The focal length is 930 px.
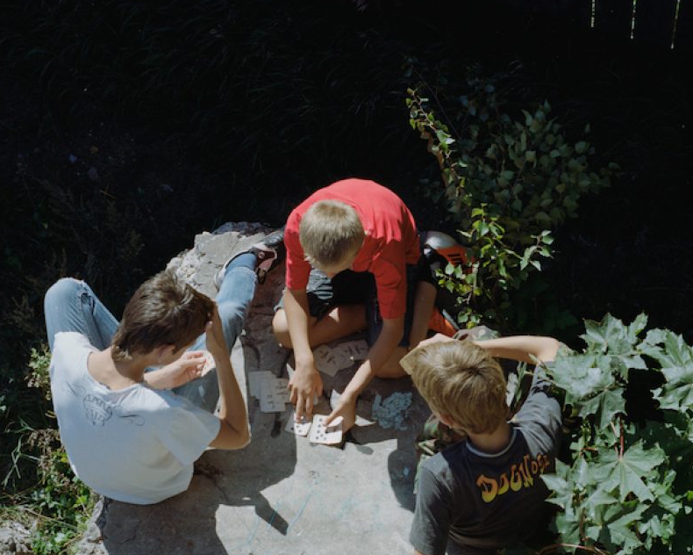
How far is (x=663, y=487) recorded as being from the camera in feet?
8.71

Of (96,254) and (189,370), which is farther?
(96,254)

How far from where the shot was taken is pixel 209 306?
3.38 m

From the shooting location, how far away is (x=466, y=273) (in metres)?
4.09

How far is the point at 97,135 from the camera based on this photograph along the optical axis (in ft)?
18.9

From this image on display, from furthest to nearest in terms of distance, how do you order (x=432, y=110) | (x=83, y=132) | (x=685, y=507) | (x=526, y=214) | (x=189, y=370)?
(x=83, y=132) > (x=432, y=110) > (x=526, y=214) > (x=189, y=370) > (x=685, y=507)

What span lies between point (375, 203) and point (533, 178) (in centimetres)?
77

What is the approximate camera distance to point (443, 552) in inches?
116

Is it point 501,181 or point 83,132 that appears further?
point 83,132

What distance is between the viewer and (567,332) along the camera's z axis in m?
4.14

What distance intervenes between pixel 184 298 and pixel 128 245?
2327 millimetres

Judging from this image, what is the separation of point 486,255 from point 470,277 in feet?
0.41

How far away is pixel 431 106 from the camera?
4.88 meters

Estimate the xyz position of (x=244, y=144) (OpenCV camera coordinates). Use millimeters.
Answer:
(-572, -746, 5359)

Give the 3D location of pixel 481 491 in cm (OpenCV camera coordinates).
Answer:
(43, 68, 295)

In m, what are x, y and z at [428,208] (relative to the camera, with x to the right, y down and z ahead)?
(0.45, -0.37, 5.08)

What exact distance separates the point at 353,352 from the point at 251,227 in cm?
95

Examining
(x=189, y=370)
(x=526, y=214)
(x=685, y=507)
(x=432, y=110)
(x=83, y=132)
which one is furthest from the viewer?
(x=83, y=132)

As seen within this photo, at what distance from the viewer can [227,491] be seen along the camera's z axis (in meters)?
3.65

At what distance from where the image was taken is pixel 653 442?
278cm

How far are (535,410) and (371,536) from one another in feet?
2.68

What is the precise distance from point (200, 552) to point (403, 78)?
2.55 m
